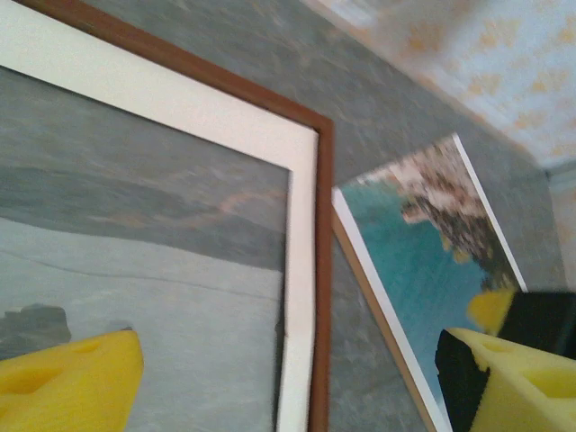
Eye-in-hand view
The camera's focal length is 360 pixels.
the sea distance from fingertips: 36 cm
